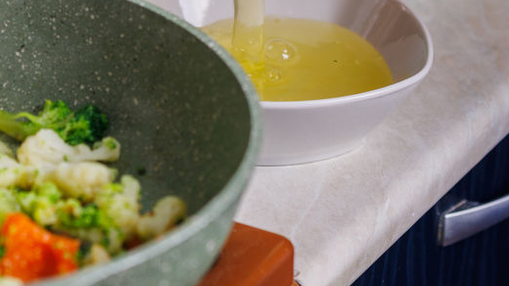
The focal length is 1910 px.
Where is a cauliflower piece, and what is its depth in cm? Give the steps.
Position in the image: (63, 151)
Opposite edges: (18, 150), (120, 151)
Size in pixels = √((120 - 18)² + (151 - 150)²) = 102 px
Real size ≈ 3.9 cm
Distance from the camera = focal length × real size / size in pixels = 1910 × 3.9 / 102 = 73.0 cm
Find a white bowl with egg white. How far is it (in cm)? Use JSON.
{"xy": [329, 6], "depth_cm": 87.2}
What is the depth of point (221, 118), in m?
0.709
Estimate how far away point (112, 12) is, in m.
0.754
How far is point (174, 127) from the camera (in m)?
0.737
